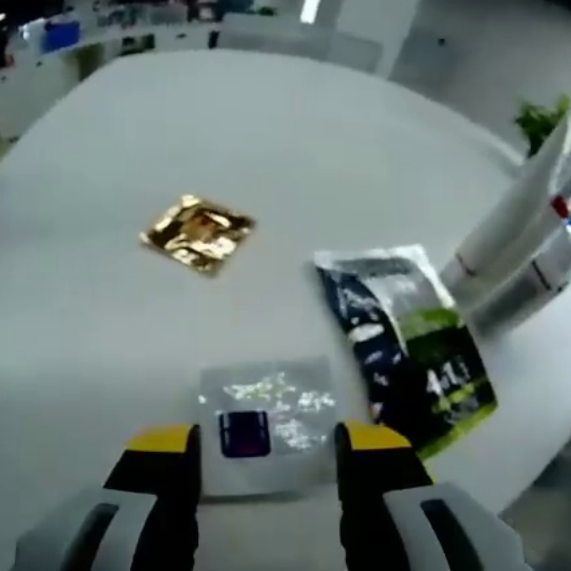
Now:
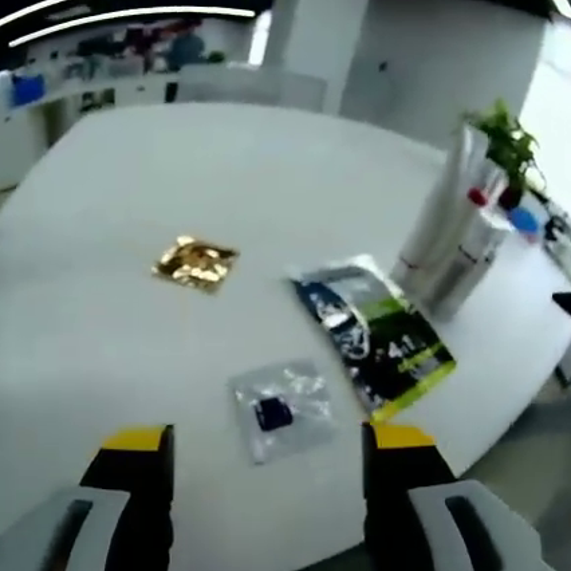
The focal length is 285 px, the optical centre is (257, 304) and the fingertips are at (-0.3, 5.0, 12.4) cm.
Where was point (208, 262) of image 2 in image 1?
[214, 232]
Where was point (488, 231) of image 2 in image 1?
out of view
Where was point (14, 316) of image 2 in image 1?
out of view
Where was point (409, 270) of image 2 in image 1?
[466, 275]
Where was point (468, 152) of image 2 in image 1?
[565, 154]
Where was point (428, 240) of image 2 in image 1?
[496, 245]
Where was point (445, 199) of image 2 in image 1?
[529, 202]
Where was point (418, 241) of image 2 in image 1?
[484, 243]
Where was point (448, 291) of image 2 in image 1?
[508, 315]
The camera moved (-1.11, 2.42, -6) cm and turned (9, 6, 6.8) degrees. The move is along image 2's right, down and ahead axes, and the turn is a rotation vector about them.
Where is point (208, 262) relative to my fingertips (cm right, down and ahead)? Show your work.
In image 1: (214, 232)
Lens distortion: small
Corrected for the turn = (214, 232) rotated by (-9, -6, -6.8) degrees = (179, 284)
Parallax in x = 179 - 208 = -29 px
Pixels from centre = 179 - 257 = -78 px
Depth = (focal length * move right - pixels from centre * move ahead) / parallax = (285 * (-1.11) - (-78) * (-6)) / (-29) = (-316.35 - 468) / (-29) = -784.35 / (-29) = 27.0 cm
Right of the camera = (x - centre x) * depth / focal length = (208 - 257) * 27.0 / 285 = -4.6 cm
Down from the camera = (y - centre y) * depth / focal length = (262 - 304) * 27.0 / 285 = -4.0 cm
Offset = (right, down, depth) - fingertips = (-4.6, -4.0, 27.0) - (-0.3, 5.0, 12.4) = (-4.3, -9.0, 14.6) cm
Between the fingers? no
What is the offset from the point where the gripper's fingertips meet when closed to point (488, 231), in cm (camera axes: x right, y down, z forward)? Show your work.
In image 1: out of view, so can't triangulate
Depth by eye ~ 18.3 cm
Right of the camera ~ 20.4 cm
Down from the camera ~ -6.4 cm
Offset = (right, down, depth) - fingertips = (20.4, -6.4, 18.3) - (-0.3, 5.0, 12.4) = (20.7, -11.4, 5.9) cm
Between the fingers? no
